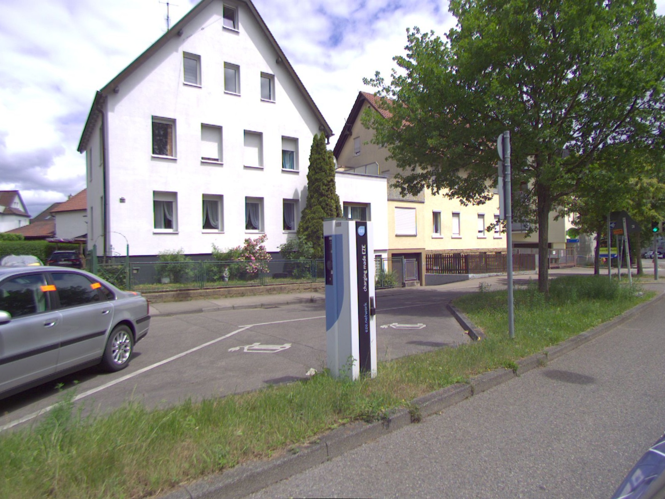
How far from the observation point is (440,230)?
26.7m

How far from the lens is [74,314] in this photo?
4786 millimetres

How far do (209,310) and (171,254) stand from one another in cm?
422

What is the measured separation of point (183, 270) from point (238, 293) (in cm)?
236

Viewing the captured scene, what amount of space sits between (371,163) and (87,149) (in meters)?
15.6

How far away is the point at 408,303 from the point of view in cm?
1330

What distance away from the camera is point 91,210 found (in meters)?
21.4

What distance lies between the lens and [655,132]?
40.3ft

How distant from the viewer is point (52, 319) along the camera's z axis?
14.5 feet

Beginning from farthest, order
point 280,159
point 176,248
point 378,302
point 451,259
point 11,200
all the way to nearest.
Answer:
point 11,200 → point 451,259 → point 280,159 → point 176,248 → point 378,302

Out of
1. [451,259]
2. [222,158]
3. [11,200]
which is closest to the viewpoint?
[222,158]

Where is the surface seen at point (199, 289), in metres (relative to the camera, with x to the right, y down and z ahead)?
(-4.71, 1.36, 14.64)

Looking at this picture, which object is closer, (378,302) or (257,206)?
(378,302)

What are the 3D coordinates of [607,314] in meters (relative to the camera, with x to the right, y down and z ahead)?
(5.65, 1.29, 8.51)

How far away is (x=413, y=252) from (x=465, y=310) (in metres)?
14.8

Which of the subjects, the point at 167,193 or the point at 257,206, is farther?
the point at 257,206

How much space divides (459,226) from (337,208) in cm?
1173

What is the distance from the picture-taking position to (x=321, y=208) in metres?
18.8

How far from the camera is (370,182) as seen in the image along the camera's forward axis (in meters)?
22.2

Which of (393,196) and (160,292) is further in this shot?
(393,196)

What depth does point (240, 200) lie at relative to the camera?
18.5m

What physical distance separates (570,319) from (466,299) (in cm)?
449

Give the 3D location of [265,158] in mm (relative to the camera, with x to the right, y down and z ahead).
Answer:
(-3110, -4100, 19227)
